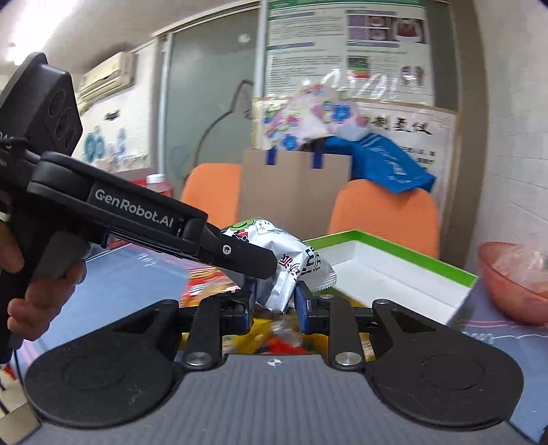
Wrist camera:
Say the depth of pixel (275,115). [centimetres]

Approximately 105.6 centimetres.

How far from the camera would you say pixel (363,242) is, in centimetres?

Pixel (363,242) sits about 49.0 centimetres away.

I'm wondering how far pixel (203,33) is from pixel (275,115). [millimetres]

approx 771 millimetres

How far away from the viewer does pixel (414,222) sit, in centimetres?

Around 68.6 centimetres.

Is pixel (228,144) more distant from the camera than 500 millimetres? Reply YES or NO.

YES

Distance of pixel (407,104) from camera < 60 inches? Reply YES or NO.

YES

